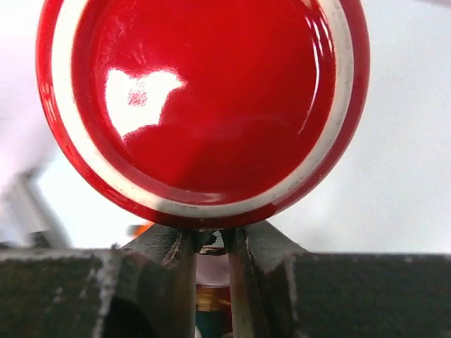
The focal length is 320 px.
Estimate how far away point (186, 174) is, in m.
0.09
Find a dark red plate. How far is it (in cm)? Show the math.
Pixel: (204, 78)
Endpoints: (40, 92), (365, 92)
Size in the image = 365 - 40 = 325 px
Actual size ≈ 8.6 cm
Distance = focal length × actual size / size in the image = 320 × 8.6 / 325 = 8.5 cm
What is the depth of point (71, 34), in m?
0.08
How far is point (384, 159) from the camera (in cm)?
43.0
